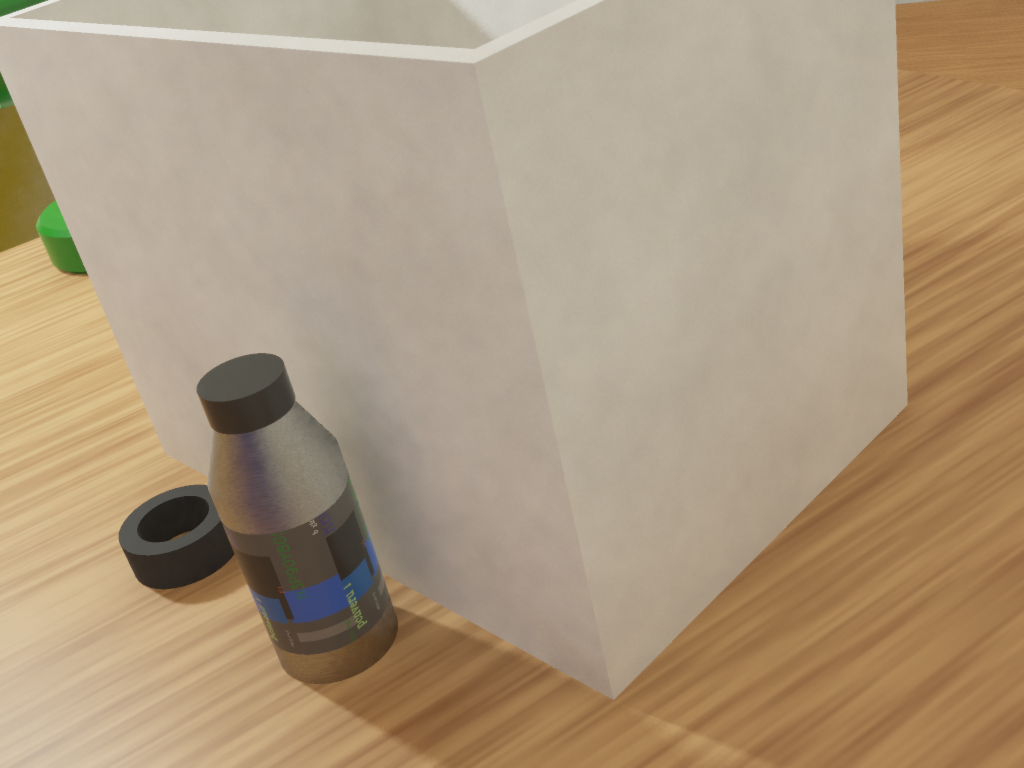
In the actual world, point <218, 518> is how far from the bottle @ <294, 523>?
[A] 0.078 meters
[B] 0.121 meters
[B] 0.121 meters

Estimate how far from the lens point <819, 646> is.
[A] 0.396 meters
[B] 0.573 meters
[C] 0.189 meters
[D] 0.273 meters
[A] 0.396 meters

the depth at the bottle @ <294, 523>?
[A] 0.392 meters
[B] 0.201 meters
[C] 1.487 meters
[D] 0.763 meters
[A] 0.392 meters

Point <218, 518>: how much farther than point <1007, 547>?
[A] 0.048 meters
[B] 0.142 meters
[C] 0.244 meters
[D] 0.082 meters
[D] 0.082 meters

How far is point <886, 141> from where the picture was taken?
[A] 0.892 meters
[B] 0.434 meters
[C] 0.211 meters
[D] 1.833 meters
[B] 0.434 meters

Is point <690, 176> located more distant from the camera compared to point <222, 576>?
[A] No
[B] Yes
[A] No

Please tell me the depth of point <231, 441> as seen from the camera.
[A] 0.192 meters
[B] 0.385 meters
[B] 0.385 meters

